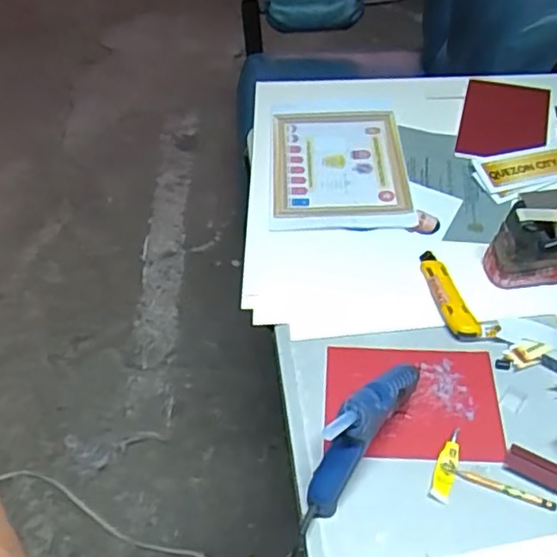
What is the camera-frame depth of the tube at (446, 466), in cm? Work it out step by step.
Opposite edges: (456, 429), (437, 501)
Actual size parallel to the image plane: about 7.8 cm
Apparent size = sqrt((456 - 437)^2 + (501 - 429)^2) = 74 px
Focal length: about 630 px
Depth = focal length * actual size / apparent size = 630 * 7.8 / 74 = 66.4 cm
